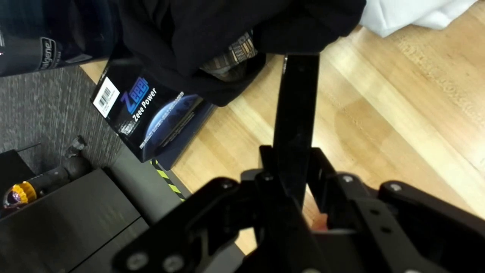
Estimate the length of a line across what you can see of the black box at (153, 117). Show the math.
True size ≈ 15.4 cm
Edge pixels: (99, 81), (189, 141)
Size in pixels = √((189 - 99)² + (141 - 81)²) = 108 px
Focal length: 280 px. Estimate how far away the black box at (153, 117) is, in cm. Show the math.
Depth = focal length · true size / size in pixels = 280 · 15.4 / 108 = 39.9 cm
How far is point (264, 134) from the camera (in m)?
0.369
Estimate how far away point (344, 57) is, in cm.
29.2
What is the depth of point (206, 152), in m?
0.429
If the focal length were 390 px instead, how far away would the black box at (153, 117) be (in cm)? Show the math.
Depth = focal length · true size / size in pixels = 390 · 15.4 / 108 = 55.6 cm
